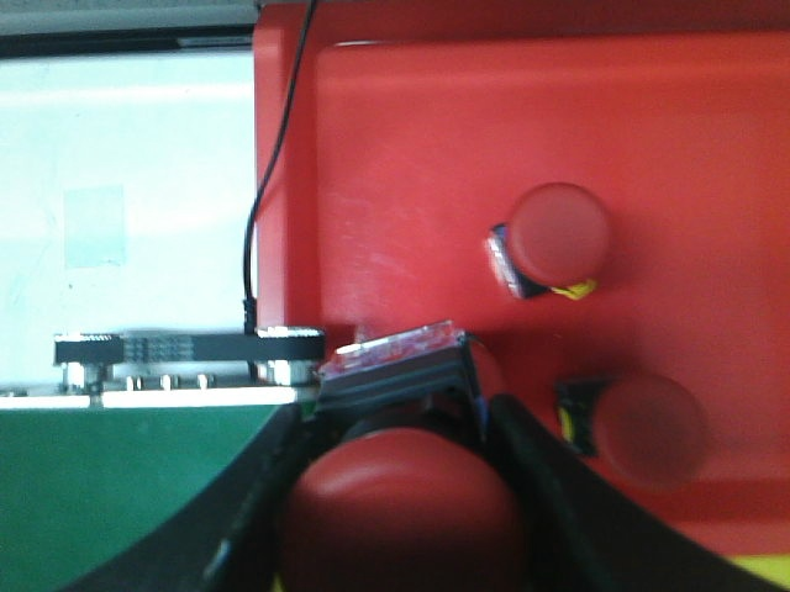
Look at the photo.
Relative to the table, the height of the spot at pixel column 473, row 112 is 0in.
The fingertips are 7in off the table.
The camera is 12in above the table.
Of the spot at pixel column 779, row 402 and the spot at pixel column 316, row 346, the spot at pixel column 779, row 402 is lower.
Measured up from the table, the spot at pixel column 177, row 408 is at 3in.
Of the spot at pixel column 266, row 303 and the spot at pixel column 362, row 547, the spot at pixel column 266, row 303 is lower.
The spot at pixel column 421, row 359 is 7in above the table.
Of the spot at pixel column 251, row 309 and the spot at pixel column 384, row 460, the spot at pixel column 251, row 309 is lower.
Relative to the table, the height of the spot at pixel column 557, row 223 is 3in.
